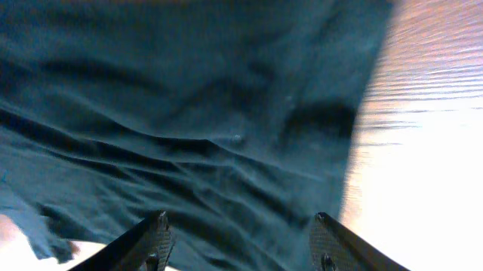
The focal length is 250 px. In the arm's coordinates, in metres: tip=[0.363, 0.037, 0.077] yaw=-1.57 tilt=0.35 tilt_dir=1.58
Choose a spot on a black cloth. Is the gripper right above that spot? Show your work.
Black cloth: pixel (179, 102)
Spot straight below the gripper: (279, 145)
Offset right in the picture: about -0.073 m
Offset up in the picture: about 0.020 m
Picture right, in the arm's axes = (cos(yaw), sin(yaw)) = (cos(-1.57), sin(-1.57)) = (0.001, -1.000)
Picture up, in the arm's axes = (-sin(yaw), cos(yaw)) = (1.000, 0.001)
Move = offset right * picture right + offset up * picture up = -0.073 * (0.001, -1.000) + 0.020 * (1.000, 0.001) = (0.020, 0.073) m
Goal = tip + move = (0.363, 0.037) + (0.020, 0.073) = (0.383, 0.110) m
Distance to move = sqrt(0.020^2 + 0.073^2) = 0.076 m
Lined up (within 0.02 m)? 0.076 >= 0.02, so no
